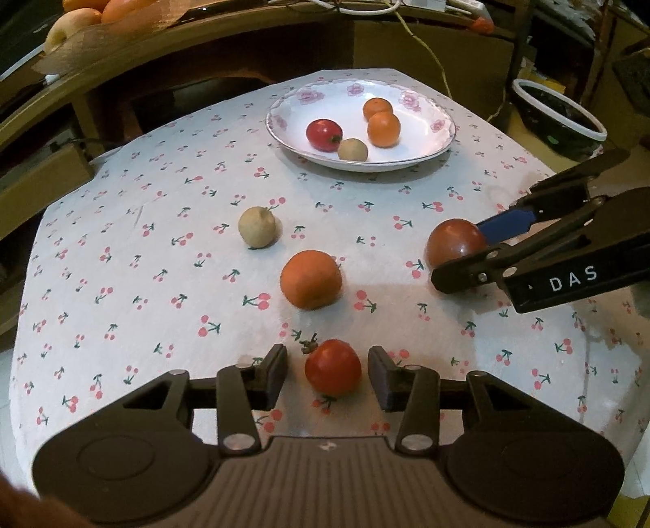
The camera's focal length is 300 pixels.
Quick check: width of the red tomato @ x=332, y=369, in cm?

2.6 cm.

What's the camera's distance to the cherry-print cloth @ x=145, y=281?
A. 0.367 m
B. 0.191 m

B.

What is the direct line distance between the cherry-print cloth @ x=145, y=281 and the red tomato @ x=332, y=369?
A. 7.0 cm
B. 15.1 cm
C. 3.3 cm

B.

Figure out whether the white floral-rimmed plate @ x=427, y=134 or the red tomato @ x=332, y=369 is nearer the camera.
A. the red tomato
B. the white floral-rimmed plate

A.

